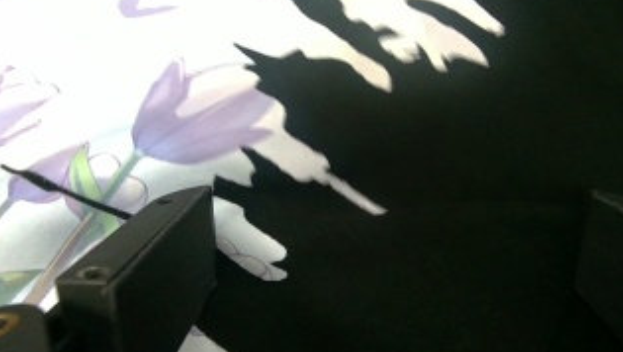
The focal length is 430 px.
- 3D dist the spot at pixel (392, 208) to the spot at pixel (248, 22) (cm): 6.9
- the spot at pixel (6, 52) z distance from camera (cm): 12.5
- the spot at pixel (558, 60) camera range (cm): 9.9
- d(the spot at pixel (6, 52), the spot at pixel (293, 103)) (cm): 8.6
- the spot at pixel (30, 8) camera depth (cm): 12.9
